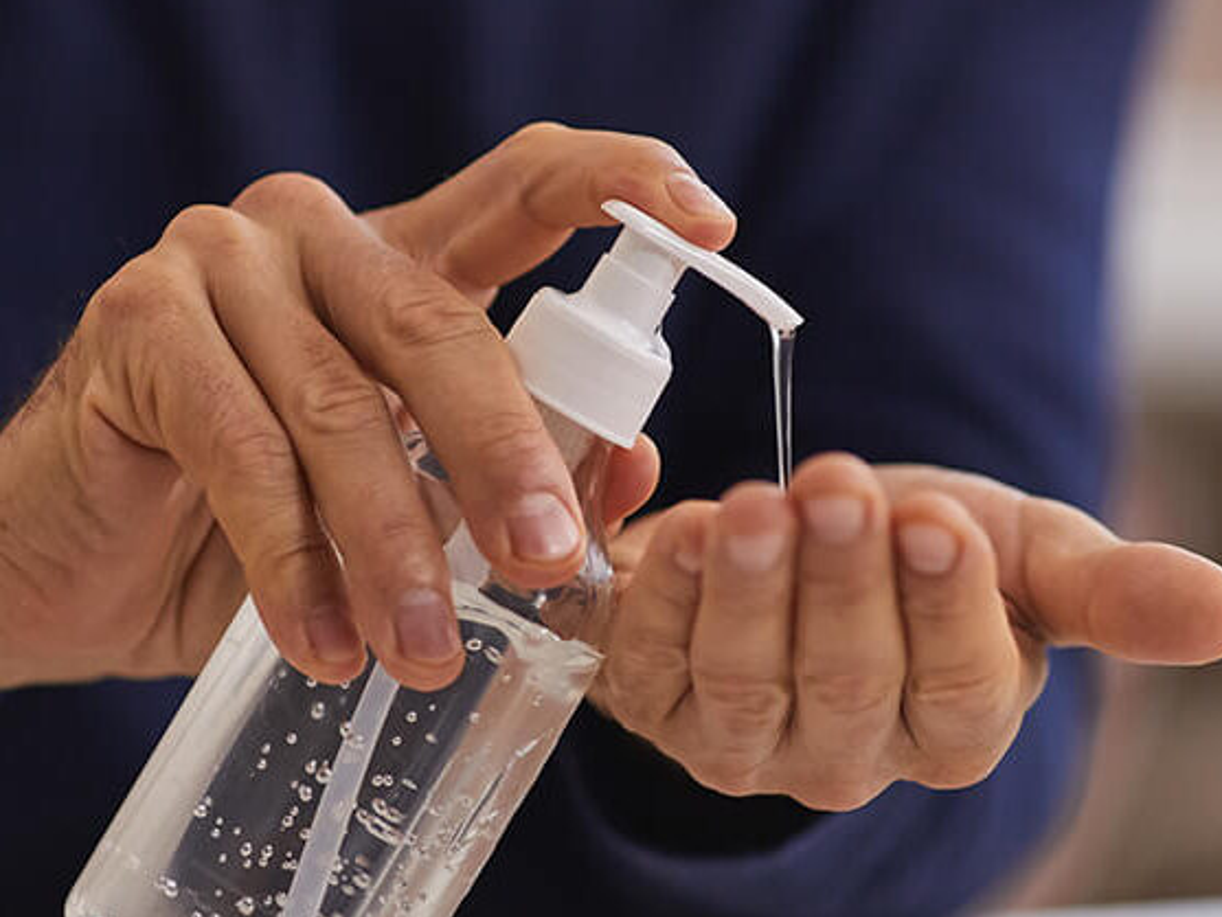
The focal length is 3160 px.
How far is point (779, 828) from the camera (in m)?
0.73
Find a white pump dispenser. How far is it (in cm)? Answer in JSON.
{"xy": [369, 762], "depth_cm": 56.1}
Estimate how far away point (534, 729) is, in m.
0.57
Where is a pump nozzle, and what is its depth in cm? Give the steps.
Pixel: (624, 325)
Edge pixels: (534, 395), (720, 255)
Apparent size = √((720 − 534)² + (395 − 255)²) = 233 px
Physical size ≈ 4.0 cm
Distance = focal length × physical size ÷ apparent size = 3160 × 4.0 ÷ 233 = 54.2 cm
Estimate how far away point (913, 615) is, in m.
0.52
